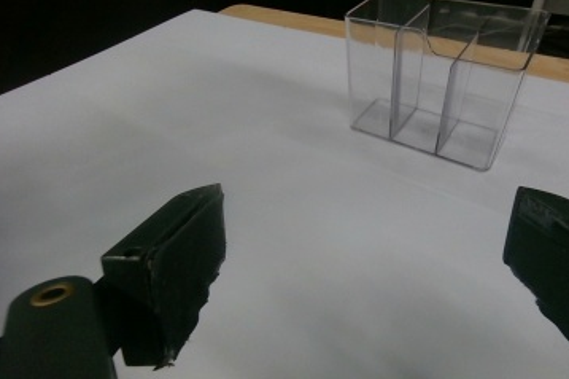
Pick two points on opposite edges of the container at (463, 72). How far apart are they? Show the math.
True size ~ 12.5 cm
Edges: (347, 37), (517, 92)
Size in the image = sqrt((517 - 347)**2 + (92 - 37)**2) = 179 px
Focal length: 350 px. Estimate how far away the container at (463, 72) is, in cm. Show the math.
Distance = focal length * true size / size in the image = 350 * 12.5 / 179 = 24.4 cm
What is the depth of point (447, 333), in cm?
18.8
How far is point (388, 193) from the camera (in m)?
0.263
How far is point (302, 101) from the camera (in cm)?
36.2
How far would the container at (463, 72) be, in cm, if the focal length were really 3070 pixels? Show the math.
Distance = focal length * true size / size in the image = 3070 * 12.5 / 179 = 214.4 cm
